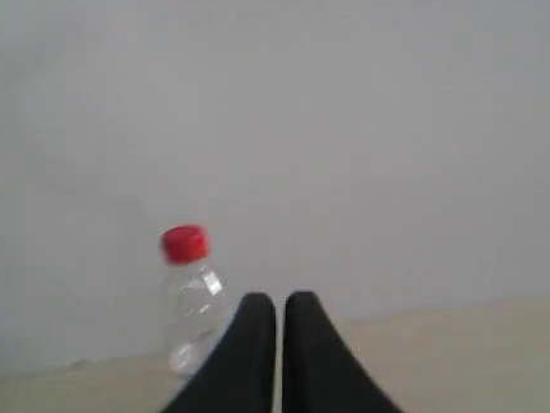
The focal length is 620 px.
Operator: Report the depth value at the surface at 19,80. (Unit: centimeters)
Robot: Roughly 61.5cm.
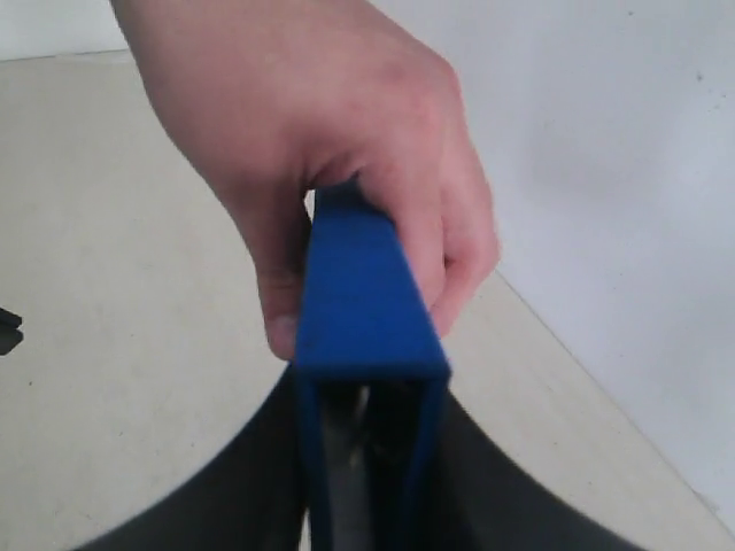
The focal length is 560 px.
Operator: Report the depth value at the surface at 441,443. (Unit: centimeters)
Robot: Roughly 8.4cm.
